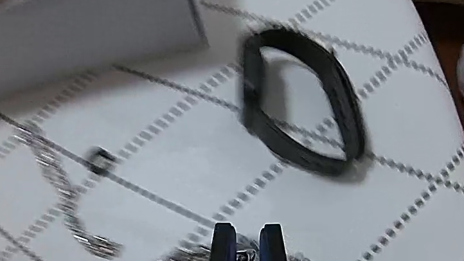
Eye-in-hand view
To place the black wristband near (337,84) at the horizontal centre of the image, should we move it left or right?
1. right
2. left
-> 2
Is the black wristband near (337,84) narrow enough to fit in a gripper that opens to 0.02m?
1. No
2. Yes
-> 1
